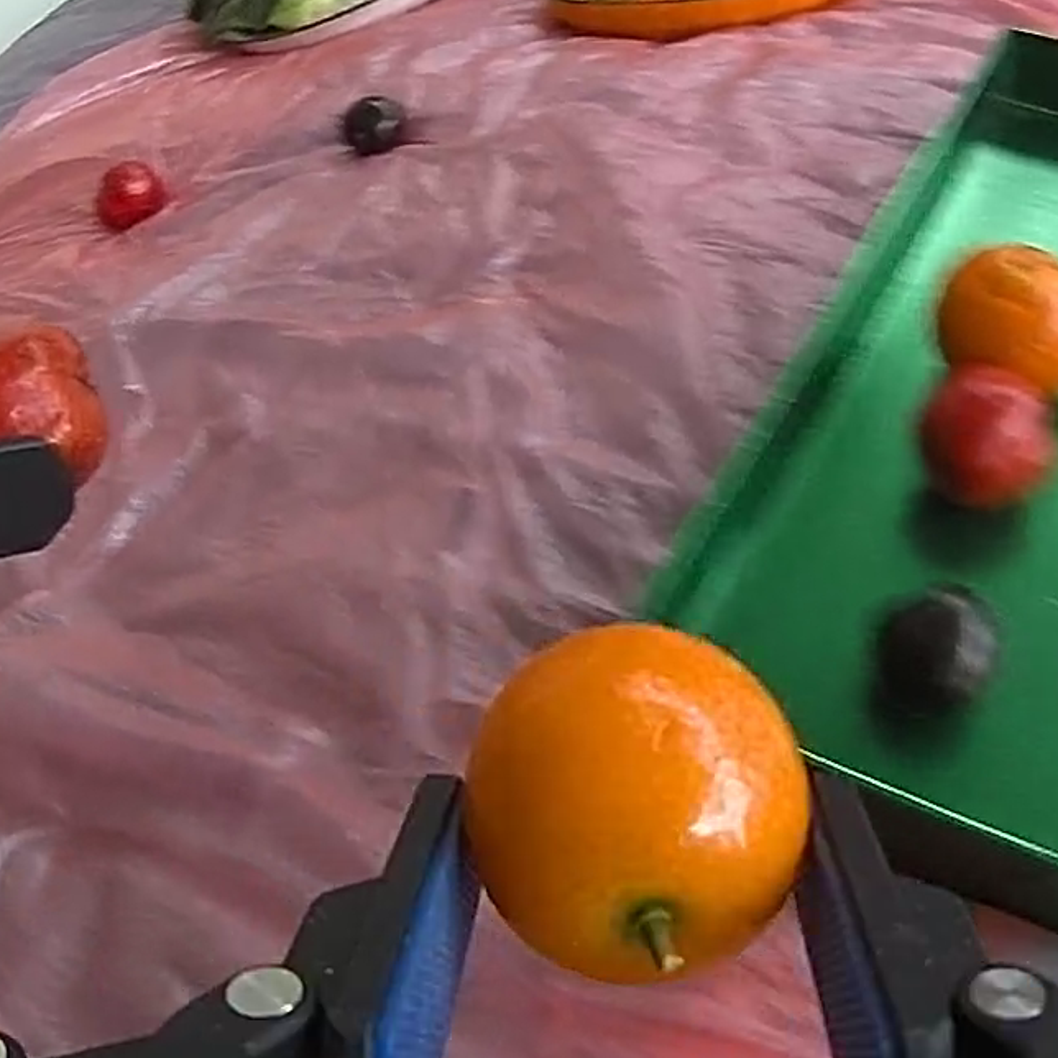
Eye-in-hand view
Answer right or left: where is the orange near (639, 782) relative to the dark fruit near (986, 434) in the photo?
left
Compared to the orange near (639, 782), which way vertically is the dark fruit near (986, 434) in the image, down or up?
up
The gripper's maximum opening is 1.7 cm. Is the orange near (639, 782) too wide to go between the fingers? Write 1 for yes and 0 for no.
1
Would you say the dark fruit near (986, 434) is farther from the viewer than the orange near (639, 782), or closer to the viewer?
farther
